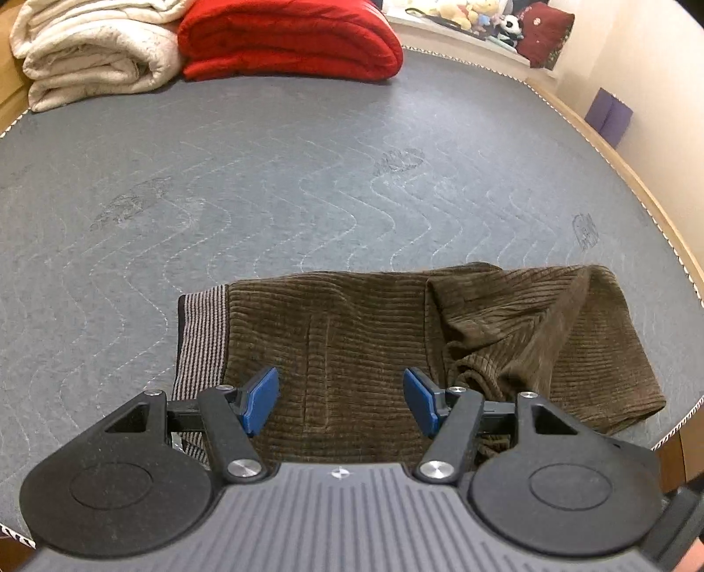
Looking through the camera, the spot at pixel (307, 363) is about 265mm away.
The estimated depth of the spot at pixel (228, 266) from the camera is 349mm.
The folded red blanket at (290, 39) has a depth from the camera of 621mm.
For the grey quilted mattress at (263, 198) versus the spot at pixel (449, 129), the deeper object is the spot at pixel (449, 129).
In this image, the depth of the grey striped waistband at (200, 343) is roughly 238mm.
